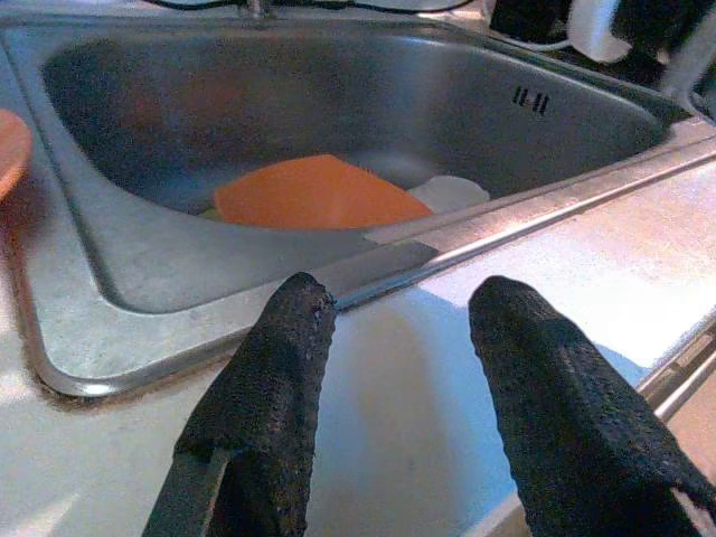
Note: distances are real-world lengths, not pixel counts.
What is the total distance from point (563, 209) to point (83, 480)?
21.5 cm

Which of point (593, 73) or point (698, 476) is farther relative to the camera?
point (593, 73)

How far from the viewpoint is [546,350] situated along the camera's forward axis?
0.234 feet

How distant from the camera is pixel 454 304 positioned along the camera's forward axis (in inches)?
6.28

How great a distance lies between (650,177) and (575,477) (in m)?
0.279

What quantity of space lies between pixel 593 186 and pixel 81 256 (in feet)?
0.809

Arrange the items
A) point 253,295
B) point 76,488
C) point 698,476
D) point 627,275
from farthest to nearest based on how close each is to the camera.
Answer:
point 627,275 → point 253,295 → point 76,488 → point 698,476

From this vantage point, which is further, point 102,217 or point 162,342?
point 102,217

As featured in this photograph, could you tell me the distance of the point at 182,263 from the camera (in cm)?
15.2

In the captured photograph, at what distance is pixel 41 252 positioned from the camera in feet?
0.474

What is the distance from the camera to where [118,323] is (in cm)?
12.2

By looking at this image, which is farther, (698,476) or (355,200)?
(355,200)

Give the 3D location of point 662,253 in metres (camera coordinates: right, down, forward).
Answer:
(0.144, -0.010, 0.212)

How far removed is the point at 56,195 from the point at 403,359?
0.145m

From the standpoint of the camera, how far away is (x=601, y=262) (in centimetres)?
19.7

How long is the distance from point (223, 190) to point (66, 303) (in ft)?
1.015

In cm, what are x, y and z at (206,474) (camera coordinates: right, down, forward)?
(-1.9, 2.5, 5.7)

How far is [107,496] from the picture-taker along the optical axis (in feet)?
0.314

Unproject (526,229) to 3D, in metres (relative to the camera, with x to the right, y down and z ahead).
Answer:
(0.075, -0.020, 0.202)

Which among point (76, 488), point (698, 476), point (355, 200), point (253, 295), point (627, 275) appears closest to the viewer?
point (698, 476)

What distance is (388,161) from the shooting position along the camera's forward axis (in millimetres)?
616

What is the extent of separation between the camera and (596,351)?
70 millimetres

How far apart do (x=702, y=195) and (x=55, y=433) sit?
1.113 feet
